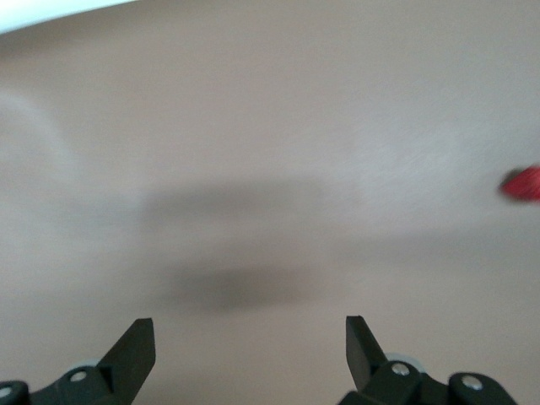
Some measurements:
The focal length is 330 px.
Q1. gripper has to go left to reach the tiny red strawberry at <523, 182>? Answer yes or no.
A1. No

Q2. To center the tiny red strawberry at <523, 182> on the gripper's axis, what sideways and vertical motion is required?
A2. Right 214 millimeters, then up 65 millimeters

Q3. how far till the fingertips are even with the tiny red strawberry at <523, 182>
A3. About 103 millimeters

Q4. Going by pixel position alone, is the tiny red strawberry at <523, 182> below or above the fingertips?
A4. Above

